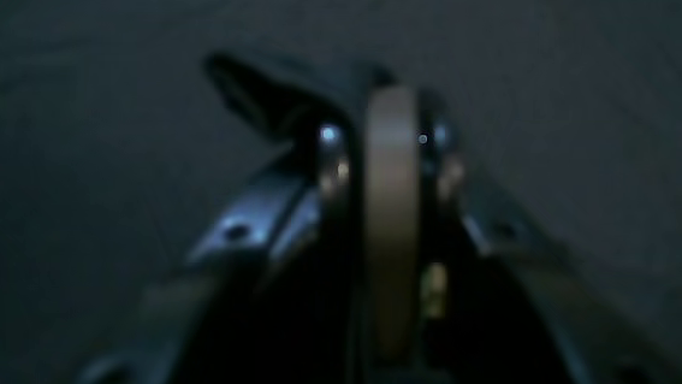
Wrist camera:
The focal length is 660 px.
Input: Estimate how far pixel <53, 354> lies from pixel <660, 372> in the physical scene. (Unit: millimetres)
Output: 243 mm
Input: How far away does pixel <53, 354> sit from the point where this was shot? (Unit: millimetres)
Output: 256 mm
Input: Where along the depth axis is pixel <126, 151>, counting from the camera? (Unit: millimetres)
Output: 282 mm
